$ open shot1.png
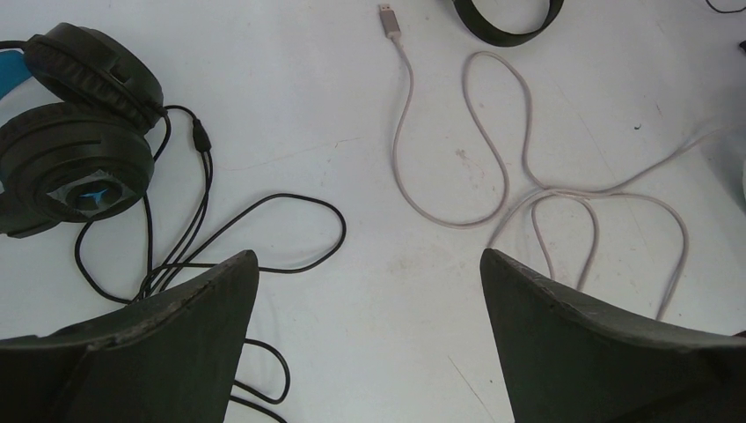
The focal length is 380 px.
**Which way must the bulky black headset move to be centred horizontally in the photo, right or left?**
right

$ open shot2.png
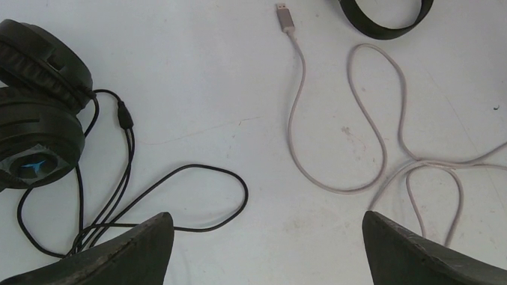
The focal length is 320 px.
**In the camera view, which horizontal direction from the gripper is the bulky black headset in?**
left

